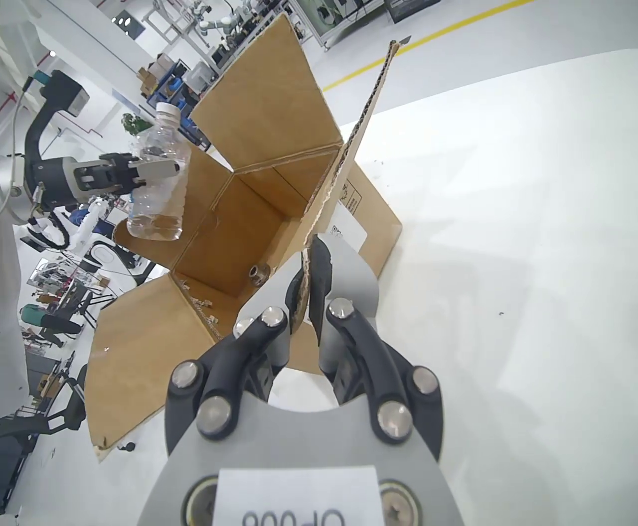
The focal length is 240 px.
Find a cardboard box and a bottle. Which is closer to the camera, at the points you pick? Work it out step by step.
Cardboard box: pixel (297, 183), depth ≈ 36.2 cm
Bottle: pixel (156, 212), depth ≈ 31.3 cm
Depths: 31.3 < 36.2
Closer: bottle
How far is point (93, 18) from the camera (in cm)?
395.7
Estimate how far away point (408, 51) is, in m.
1.761
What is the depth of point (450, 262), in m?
0.279
